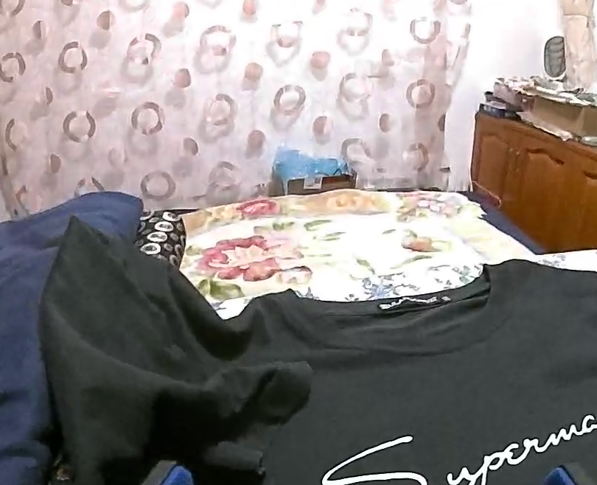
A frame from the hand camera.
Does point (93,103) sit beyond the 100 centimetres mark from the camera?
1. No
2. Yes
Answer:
2. Yes
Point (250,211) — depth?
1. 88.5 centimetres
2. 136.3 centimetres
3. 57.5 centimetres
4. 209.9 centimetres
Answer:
2. 136.3 centimetres
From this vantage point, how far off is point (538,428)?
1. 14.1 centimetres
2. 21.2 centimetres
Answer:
2. 21.2 centimetres
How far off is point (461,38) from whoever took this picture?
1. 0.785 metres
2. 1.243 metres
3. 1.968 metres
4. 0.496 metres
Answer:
3. 1.968 metres
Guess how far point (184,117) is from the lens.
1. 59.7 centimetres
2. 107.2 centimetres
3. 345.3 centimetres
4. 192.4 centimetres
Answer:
4. 192.4 centimetres
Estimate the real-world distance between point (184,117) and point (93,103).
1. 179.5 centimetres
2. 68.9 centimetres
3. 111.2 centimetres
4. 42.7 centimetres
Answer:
4. 42.7 centimetres
